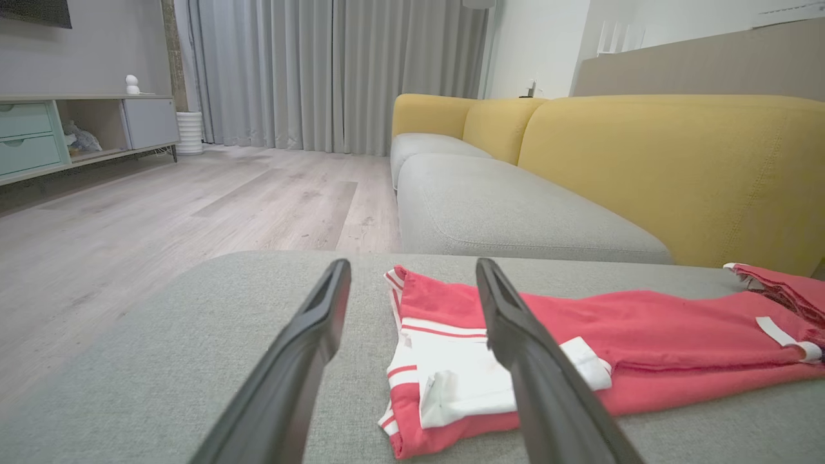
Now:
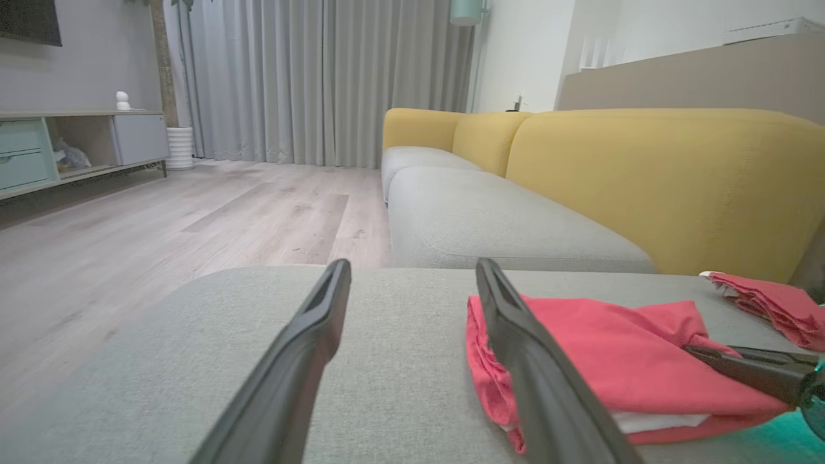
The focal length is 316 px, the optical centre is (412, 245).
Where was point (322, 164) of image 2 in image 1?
[331, 150]
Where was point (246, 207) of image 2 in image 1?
[255, 193]
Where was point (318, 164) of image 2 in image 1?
[327, 150]
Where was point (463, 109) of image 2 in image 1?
[474, 95]
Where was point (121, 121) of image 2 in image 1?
[131, 105]
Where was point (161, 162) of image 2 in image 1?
[171, 147]
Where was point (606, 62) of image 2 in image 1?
[625, 46]
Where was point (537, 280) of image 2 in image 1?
[551, 269]
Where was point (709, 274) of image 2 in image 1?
[733, 266]
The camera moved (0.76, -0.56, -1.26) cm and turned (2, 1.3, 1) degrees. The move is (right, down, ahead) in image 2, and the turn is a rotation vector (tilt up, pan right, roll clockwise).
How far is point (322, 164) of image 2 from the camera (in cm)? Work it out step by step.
Match in image 1: (331, 150)
Lens distortion: small
Without the rotation = (331, 150) rotated by (-2, -1.3, -1) degrees = (323, 163)
Disparity in x = 323 - 322 = 1 px, too small to triangulate
Estimated depth: about 358.0 cm
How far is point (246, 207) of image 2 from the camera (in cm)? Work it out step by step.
Match in image 1: (255, 193)
Lens distortion: small
Without the rotation = (255, 193) rotated by (-2, -1.3, -1) degrees = (246, 207)
Disparity in x = 246 - 246 = 0 px, too small to triangulate
Estimated depth: about 189.1 cm
